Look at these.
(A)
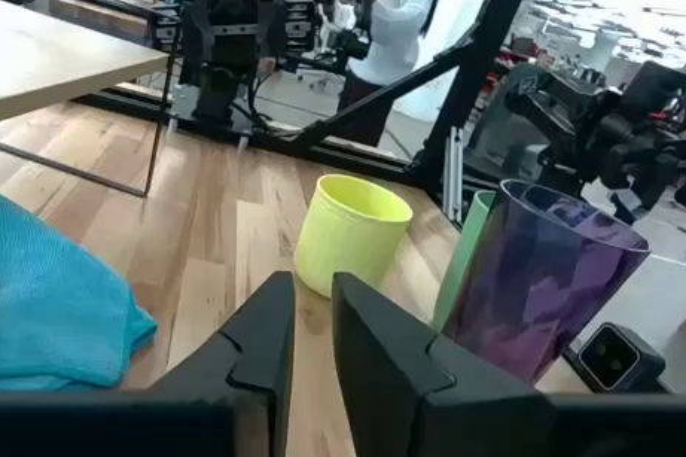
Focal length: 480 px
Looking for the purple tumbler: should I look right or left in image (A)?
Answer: Right.
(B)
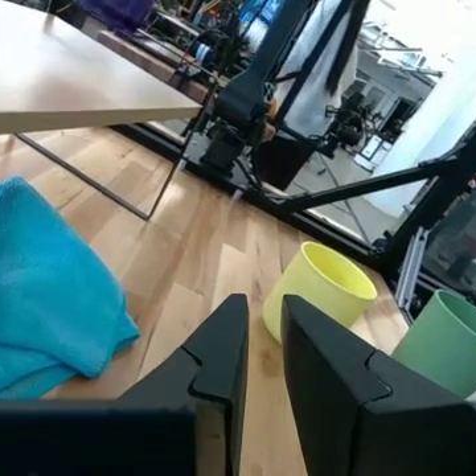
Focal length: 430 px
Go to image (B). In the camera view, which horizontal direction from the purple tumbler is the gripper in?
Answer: Right.
